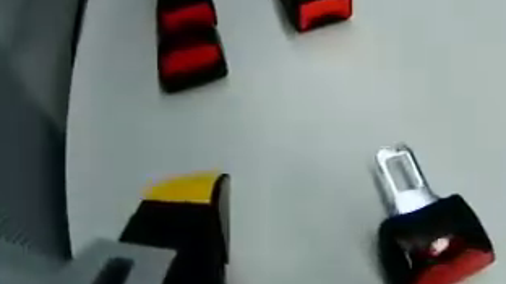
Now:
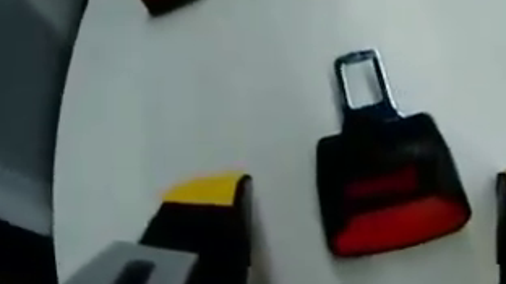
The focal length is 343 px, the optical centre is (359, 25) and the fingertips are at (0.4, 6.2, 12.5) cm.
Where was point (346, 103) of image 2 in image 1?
[390, 187]
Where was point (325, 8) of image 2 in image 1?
[347, 103]
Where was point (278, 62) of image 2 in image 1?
[316, 152]
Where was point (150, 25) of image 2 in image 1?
[165, 100]
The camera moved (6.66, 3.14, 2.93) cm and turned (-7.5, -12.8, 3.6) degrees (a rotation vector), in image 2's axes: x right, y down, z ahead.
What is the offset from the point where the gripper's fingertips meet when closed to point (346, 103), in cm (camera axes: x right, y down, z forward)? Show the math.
Same point in image 1: (390, 187)
Lens distortion: large, but it mostly cancels out here
Without the rotation = (390, 187) rotated by (7.5, 12.8, -3.6) degrees = (475, 137)
Parallax in x = 475 - 346 = 129 px
Pixels from centre = 475 - 359 = 116 px
Depth = (focal length * move right - pixels from centre * move ahead) / parallax = (343 * 6.66 - 116 * 2.93) / 129 = (2284.38 - 339.88) / 129 = 1944.5 / 129 = 15.1 cm
Right of the camera = (x - centre x) * depth / focal length = (346 - 359) * 15.1 / 343 = -0.6 cm
Down from the camera = (y - centre y) * depth / focal length = (103 - 25) * 15.1 / 343 = 3.4 cm
Offset = (right, down, depth) - fingertips = (-0.6, 3.4, 15.1) - (0.4, 6.2, 12.5) = (-1.0, -2.8, 2.6) cm
Would closing now pinch that exact spot? no
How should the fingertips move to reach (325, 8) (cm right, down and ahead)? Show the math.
Same point in image 1: (347, 103)
Lens distortion: small
Without the rotation = (347, 103) rotated by (7.5, 12.8, -3.6) degrees = (427, 56)
Parallax in x = 427 - 325 = 102 px
Pixels from centre = 427 - 359 = 68 px
Depth = (focal length * move right - pixels from centre * move ahead) / parallax = (343 * 6.66 - 68 * 2.93) / 102 = (2284.38 - 199.24) / 102 = 2085.14 / 102 = 20.4 cm
Right of the camera = (x - centre x) * depth / focal length = (325 - 359) * 20.4 / 343 = -2.0 cm
Down from the camera = (y - centre y) * depth / focal length = (8 - 25) * 20.4 / 343 = -1.0 cm
Offset = (right, down, depth) - fingertips = (-2.0, -1.0, 20.4) - (0.4, 6.2, 12.5) = (-2.4, -7.2, 7.9) cm
Would closing now pinch that exact spot? no
